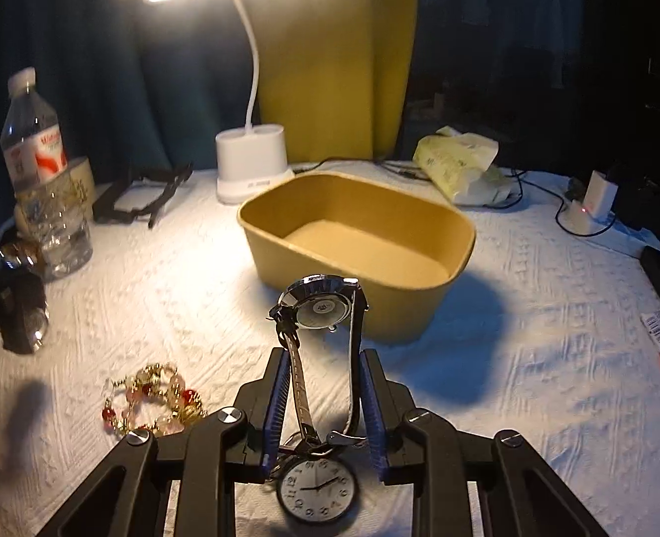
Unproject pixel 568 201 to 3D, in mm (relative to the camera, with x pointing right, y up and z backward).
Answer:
(395, 116, -385)

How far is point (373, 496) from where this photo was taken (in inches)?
4.61

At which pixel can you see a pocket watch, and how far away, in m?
(319, 491), 0.117 m

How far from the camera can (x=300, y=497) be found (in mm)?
114

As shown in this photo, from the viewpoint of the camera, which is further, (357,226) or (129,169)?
(129,169)

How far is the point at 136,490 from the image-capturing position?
44mm

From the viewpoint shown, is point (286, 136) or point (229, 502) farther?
point (286, 136)

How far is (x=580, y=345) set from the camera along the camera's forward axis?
0.177 metres

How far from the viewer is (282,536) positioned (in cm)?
10.0

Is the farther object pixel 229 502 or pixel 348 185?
pixel 348 185

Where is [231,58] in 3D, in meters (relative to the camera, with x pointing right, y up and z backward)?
(-0.138, 0.302, -0.347)

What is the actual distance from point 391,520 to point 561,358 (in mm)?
164

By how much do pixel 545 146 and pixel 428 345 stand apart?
54.9 cm

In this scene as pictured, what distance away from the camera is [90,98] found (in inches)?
12.61

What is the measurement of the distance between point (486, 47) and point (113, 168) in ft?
2.162

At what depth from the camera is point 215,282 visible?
239mm

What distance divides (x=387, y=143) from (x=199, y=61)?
1.032ft

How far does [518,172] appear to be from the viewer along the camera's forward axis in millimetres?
462
